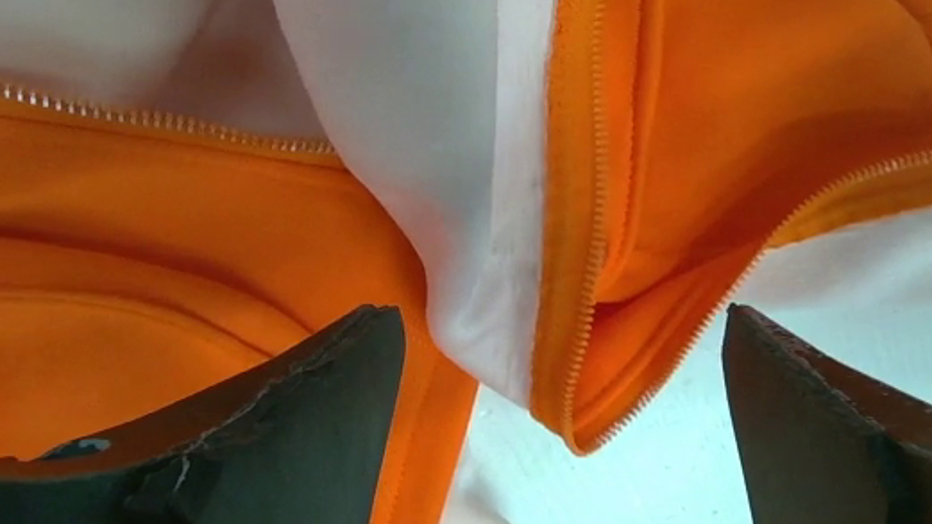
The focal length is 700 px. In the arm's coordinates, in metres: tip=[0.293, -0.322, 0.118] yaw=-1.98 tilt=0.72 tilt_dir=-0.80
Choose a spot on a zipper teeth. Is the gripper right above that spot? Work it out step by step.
Zipper teeth: pixel (4, 90)
Spot straight below the gripper: (502, 259)
Gap right in the picture: about -0.115 m
Gap up in the picture: about 0.048 m
Picture right, in the arm's axes = (cos(yaw), sin(yaw)) = (cos(-1.98), sin(-1.98)) = (-0.398, -0.917)
Picture up, in the arm's axes = (-sin(yaw), cos(yaw)) = (0.917, -0.398)
Move = gap right * picture right + gap up * picture up = -0.115 * (-0.398, -0.917) + 0.048 * (0.917, -0.398) = (0.090, 0.086) m
New position = tip + move = (0.293, -0.322) + (0.090, 0.086) = (0.383, -0.236) m
Length of the move = sqrt(0.090^2 + 0.086^2) = 0.124 m
Lined up (within 0.02 m)? 0.124 >= 0.02, so no
